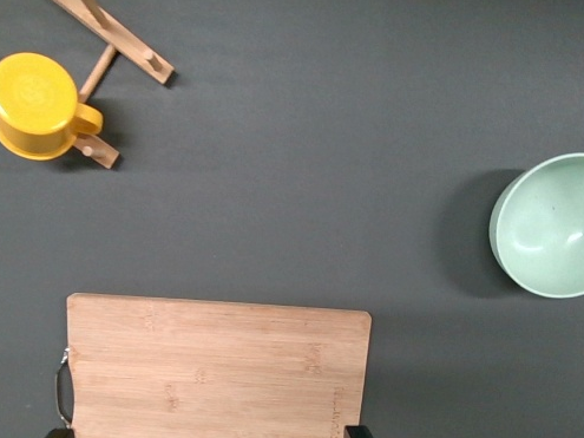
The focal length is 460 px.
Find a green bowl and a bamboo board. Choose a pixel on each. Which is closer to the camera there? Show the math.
Green bowl: at (552, 219), depth ≈ 46.7 cm
Bamboo board: at (225, 401), depth ≈ 51.5 cm
Comparison: 46.7 < 51.5
Closer to the camera: green bowl
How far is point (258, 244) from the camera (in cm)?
49.1
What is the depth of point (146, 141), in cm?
47.4
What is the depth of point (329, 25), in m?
0.45
